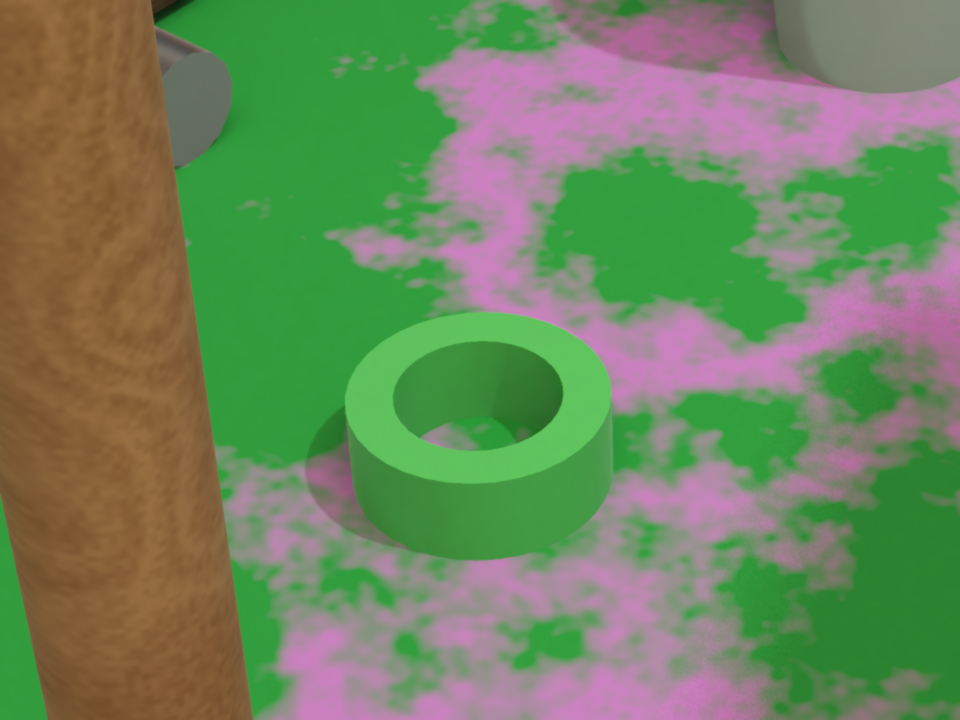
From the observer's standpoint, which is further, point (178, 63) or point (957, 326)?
point (178, 63)

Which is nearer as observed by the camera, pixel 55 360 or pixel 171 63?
pixel 55 360

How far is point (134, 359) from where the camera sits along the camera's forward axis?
0.248 m

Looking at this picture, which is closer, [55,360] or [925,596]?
[55,360]

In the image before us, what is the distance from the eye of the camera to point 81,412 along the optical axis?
250 millimetres

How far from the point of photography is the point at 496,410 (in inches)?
21.24

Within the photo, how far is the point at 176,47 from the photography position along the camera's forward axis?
0.601 metres

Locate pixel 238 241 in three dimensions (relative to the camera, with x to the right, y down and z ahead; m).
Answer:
(-0.051, -0.025, 0.589)

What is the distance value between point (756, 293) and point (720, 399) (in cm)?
3.5

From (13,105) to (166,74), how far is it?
37.0 centimetres

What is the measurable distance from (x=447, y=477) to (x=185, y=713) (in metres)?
0.224

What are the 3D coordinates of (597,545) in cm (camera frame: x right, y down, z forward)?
(2.2, 3.4, 51.1)

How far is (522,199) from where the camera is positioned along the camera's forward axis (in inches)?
23.48

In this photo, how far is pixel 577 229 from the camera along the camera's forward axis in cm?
58.7

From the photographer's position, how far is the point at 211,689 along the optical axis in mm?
278

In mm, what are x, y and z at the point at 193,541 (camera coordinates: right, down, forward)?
(-28, 17, 266)

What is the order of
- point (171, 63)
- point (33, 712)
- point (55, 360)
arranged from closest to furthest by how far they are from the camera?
1. point (55, 360)
2. point (33, 712)
3. point (171, 63)

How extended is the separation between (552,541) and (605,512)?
1.3 centimetres

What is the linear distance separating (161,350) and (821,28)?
1.268ft

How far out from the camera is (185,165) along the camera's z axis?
612 millimetres

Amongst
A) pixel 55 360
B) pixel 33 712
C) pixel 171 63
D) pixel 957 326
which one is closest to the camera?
pixel 55 360

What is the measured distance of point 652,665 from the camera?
0.486 m
